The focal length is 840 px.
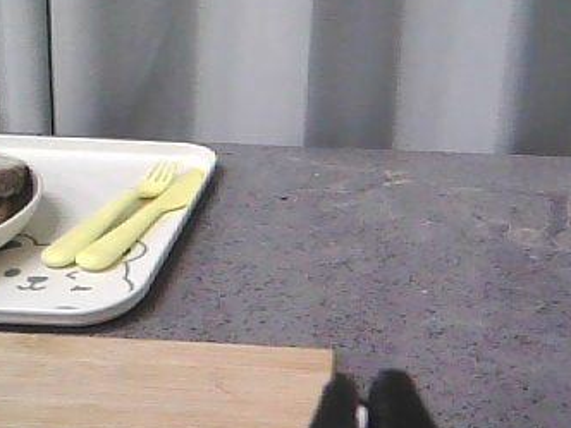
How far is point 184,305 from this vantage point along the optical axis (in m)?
0.490

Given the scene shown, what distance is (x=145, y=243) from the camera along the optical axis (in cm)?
55.2

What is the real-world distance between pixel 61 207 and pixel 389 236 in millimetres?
231

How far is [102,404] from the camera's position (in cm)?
37.9

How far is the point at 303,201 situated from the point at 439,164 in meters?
0.138

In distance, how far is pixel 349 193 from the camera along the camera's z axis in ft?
2.105

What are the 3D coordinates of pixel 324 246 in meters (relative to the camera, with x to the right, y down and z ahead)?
(0.026, 0.022, 0.556)

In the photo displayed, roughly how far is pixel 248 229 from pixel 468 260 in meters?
0.151

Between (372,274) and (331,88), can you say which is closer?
(372,274)

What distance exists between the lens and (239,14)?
2.435 feet

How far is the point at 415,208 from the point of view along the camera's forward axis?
2.015 feet

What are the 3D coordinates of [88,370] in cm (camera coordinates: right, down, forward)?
(-9.0, 7.2, 40.3)

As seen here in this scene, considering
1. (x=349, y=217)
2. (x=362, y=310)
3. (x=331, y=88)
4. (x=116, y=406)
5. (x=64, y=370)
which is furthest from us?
(x=331, y=88)

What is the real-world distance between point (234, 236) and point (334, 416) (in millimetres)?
475

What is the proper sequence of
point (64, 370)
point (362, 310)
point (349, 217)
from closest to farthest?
point (64, 370) → point (362, 310) → point (349, 217)

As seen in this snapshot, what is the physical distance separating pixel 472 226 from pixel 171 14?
348 millimetres

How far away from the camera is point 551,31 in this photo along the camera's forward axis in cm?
69.5

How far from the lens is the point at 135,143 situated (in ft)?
2.291

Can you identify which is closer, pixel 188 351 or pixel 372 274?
pixel 188 351

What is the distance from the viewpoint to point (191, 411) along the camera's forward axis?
0.373 meters

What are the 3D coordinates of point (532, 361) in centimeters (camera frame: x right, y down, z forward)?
(12.8, 7.7, 43.3)

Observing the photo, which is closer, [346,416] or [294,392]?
[346,416]

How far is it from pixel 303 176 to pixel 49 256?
21.9cm
